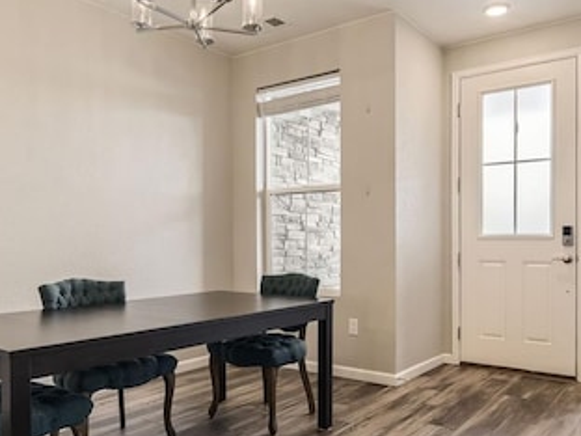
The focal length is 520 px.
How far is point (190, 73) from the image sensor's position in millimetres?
4517

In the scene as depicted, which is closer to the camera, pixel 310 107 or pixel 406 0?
pixel 406 0

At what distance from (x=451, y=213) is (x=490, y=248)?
445 millimetres

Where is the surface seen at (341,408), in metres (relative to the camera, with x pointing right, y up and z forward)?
(0.33, -1.24, 3.30)

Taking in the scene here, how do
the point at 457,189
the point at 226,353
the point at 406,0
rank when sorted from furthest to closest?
the point at 457,189 → the point at 406,0 → the point at 226,353

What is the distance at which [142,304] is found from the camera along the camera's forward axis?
2.85 metres

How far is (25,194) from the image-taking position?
338 cm

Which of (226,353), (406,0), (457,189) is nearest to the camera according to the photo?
(226,353)

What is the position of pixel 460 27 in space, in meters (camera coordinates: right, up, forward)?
(1.34, 1.49, 4.13)

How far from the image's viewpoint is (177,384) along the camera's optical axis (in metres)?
3.95

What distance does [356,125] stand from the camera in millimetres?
4073

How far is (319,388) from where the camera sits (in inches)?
117

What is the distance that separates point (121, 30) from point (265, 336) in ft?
8.12

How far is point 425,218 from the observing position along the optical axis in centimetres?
421

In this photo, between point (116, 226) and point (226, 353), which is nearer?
point (226, 353)

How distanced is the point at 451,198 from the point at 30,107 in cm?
324

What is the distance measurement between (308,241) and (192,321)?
2406 mm

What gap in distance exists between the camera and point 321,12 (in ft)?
12.9

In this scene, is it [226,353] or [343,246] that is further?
[343,246]

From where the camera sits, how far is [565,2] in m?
3.66

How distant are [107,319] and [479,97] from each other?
136 inches

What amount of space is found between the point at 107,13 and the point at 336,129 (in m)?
1.91

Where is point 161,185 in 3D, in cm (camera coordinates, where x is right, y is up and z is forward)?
(-102, 25, 424)
